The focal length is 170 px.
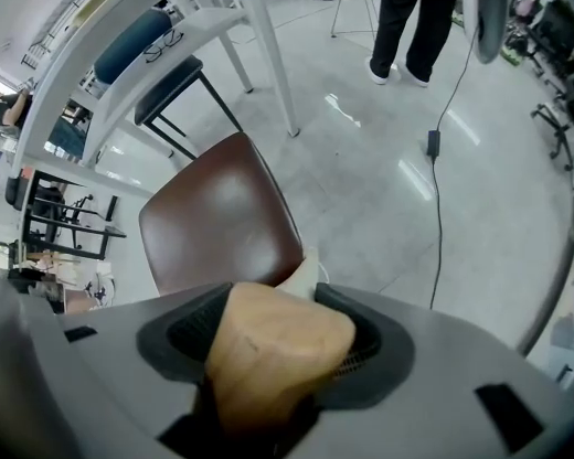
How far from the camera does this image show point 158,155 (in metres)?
0.92

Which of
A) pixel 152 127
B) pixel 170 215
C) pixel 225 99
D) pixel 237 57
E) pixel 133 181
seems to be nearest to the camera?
pixel 170 215

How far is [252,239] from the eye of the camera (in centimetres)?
29.4

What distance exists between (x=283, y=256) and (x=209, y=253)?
0.15 m

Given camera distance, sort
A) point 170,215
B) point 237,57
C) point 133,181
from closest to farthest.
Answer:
1. point 170,215
2. point 237,57
3. point 133,181

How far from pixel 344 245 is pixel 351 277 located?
0.13 metres

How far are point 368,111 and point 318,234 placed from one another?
0.66m

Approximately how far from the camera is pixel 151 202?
36.2cm

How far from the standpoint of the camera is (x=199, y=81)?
3.036 feet

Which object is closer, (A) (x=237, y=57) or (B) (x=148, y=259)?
(B) (x=148, y=259)

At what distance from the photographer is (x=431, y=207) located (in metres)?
0.59

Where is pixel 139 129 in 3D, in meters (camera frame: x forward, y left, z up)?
(0.635, 0.836, 0.540)

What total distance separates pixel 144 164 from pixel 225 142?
115.9cm

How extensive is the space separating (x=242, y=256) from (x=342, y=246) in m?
0.47

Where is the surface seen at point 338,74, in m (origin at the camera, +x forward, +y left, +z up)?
(0.711, -0.320, 0.891)

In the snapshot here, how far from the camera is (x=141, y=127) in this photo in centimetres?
96.4

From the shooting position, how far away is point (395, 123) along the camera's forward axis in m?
0.64

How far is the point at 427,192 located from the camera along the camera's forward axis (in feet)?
1.97

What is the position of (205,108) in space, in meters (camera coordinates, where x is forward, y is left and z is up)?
(0.871, 0.547, 0.806)

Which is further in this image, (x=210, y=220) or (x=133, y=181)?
(x=133, y=181)

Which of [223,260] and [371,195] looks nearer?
[223,260]

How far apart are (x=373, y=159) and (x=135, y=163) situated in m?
1.66

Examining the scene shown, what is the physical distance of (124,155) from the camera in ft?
3.40
